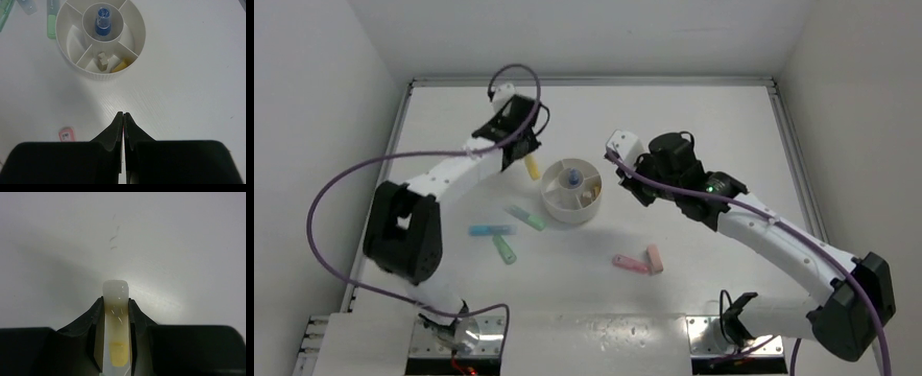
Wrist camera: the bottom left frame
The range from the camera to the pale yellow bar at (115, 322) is 0.157 metres.
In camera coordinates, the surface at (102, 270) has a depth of 0.274 metres.
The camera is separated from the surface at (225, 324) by 0.315 metres.
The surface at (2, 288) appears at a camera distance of 0.251 metres.
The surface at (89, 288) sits 0.272 metres from the camera.
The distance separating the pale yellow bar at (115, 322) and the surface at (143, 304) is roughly 0.138 metres.
